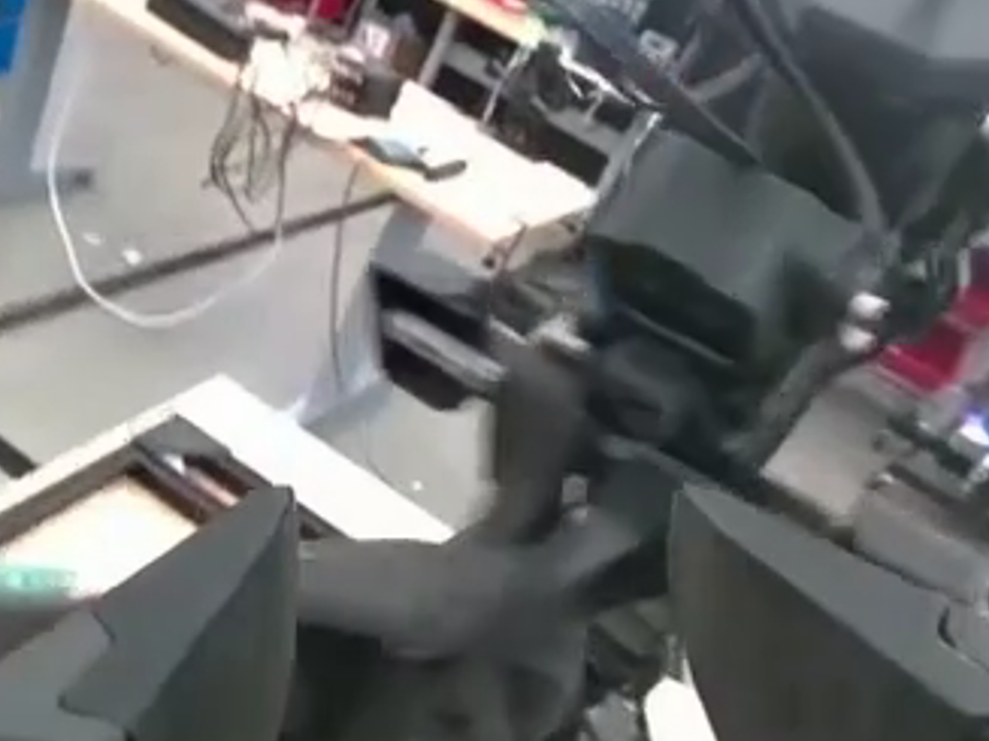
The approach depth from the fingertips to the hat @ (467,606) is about 103 mm.
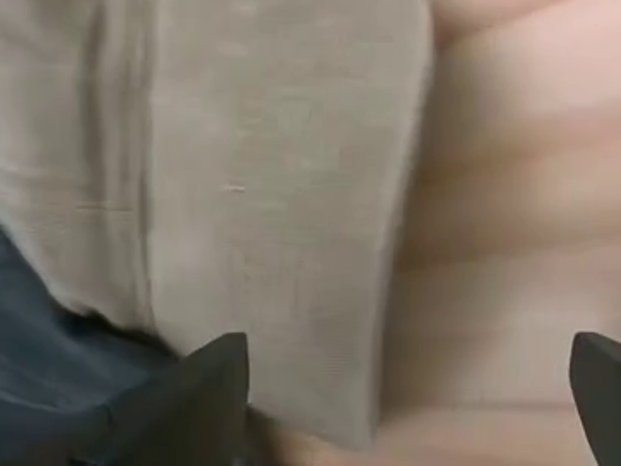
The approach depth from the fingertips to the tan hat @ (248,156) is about 26 mm.
